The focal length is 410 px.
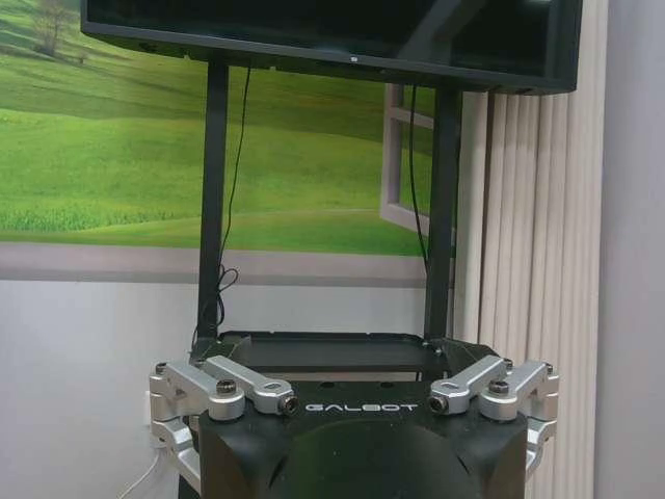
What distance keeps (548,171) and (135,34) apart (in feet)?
3.06

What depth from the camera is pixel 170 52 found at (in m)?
0.76

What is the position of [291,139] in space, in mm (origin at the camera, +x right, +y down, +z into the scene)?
(-89, -279, 995)

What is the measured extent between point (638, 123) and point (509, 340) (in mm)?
606

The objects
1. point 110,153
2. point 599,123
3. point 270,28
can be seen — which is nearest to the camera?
point 270,28

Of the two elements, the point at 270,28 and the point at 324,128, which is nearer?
the point at 270,28

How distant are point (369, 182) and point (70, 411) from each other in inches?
35.23

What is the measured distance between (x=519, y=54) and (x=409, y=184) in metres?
0.37

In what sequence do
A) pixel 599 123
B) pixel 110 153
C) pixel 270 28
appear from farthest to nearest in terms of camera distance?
pixel 599 123 > pixel 110 153 > pixel 270 28

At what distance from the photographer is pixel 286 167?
996 mm

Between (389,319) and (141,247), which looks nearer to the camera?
(141,247)

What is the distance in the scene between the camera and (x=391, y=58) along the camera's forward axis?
0.78 metres

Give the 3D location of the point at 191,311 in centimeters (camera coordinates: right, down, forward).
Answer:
(-32.5, 13.8, 96.9)

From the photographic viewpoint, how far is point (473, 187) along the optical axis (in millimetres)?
965

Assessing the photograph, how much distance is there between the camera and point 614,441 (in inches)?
39.36

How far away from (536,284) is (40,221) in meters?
1.16

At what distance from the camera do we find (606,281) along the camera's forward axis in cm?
103.1

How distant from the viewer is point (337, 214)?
1027mm

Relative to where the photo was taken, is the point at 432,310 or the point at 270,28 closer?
the point at 270,28

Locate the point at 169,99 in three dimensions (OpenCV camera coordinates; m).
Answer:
(-0.366, -0.358, 0.935)

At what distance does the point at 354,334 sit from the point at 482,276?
1.116 feet

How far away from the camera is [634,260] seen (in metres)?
0.96

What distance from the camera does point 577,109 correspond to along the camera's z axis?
3.241ft
